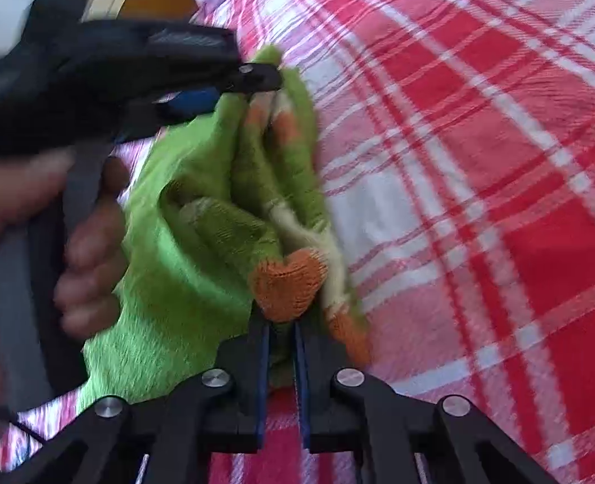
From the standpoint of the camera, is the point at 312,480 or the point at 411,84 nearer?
the point at 312,480

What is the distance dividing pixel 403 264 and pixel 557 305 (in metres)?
0.06

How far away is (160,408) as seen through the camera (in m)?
0.07

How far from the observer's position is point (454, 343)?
0.09 meters

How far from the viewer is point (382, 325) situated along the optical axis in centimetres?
11.4

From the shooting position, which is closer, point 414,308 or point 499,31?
point 414,308

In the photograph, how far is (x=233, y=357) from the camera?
0.09 meters

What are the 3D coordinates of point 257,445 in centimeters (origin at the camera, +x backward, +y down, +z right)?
(-6.5, 4.4, -0.8)

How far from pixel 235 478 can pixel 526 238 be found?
5.46 inches

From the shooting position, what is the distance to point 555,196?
8.8 centimetres

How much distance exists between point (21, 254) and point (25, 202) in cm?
2.0

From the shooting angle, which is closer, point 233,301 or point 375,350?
point 375,350

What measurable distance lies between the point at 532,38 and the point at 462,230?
0.11 meters

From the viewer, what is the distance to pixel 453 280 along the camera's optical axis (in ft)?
0.34

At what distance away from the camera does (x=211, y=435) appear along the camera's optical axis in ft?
0.20

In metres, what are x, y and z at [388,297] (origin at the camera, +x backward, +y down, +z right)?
(-0.119, 0.020, 0.032)

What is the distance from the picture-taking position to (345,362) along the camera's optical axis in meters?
0.09

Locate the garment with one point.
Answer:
(182,235)
